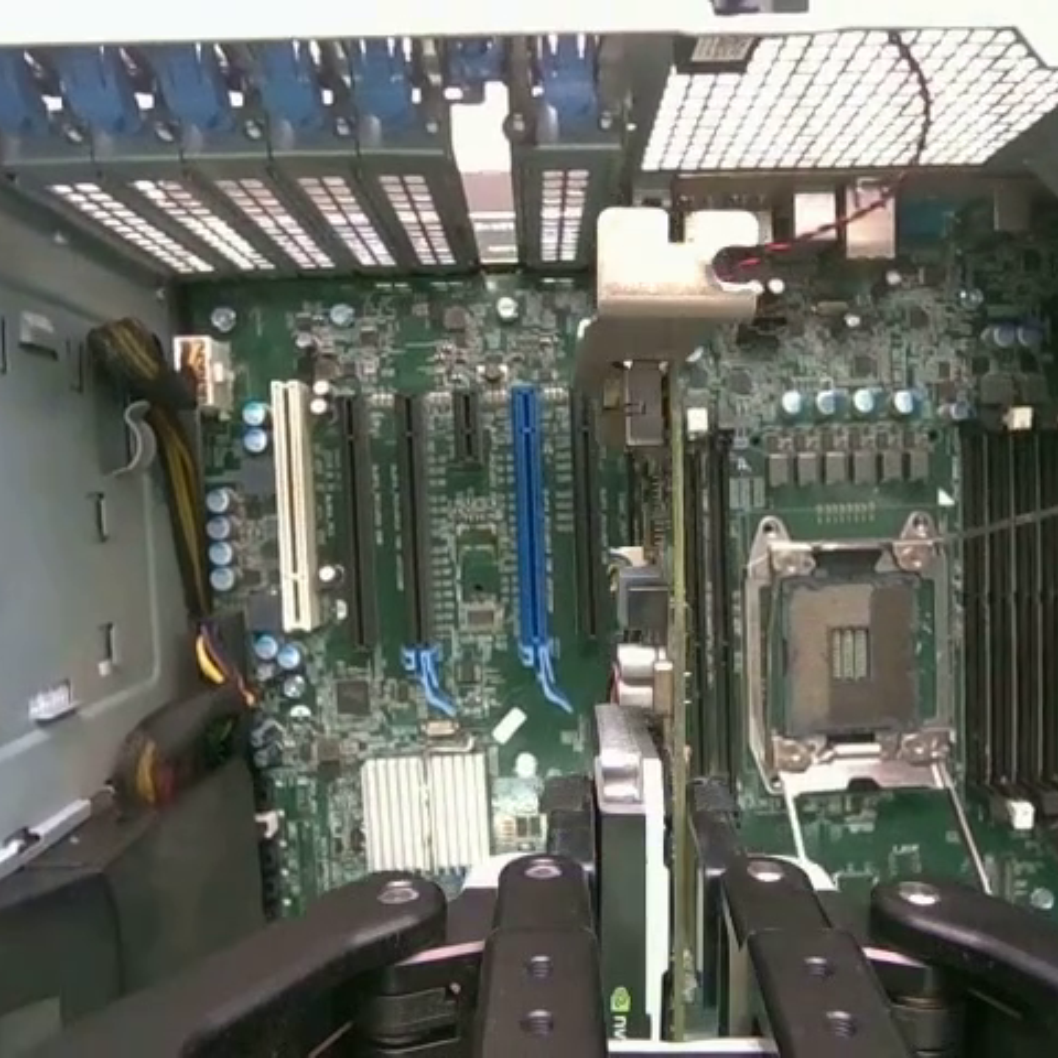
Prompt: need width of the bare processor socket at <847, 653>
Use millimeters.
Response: 77

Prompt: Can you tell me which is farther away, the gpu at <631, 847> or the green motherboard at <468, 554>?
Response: green motherboard

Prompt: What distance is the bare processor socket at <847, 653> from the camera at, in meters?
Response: 0.320

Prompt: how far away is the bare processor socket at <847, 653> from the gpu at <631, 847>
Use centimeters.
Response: 21.1

